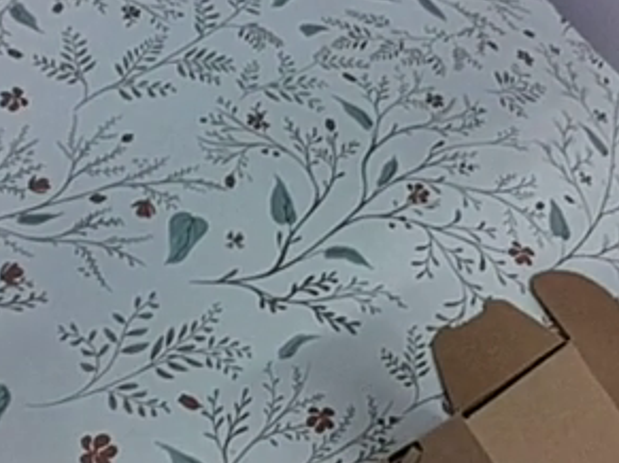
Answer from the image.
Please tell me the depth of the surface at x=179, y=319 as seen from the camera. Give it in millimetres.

338 millimetres

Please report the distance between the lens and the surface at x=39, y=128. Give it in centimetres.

37.0 centimetres

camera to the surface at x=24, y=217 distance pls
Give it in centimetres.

33.9 centimetres

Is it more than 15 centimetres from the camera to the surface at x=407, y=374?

yes

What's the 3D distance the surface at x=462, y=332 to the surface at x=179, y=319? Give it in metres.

0.154 metres

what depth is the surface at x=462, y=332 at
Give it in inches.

15.3 inches

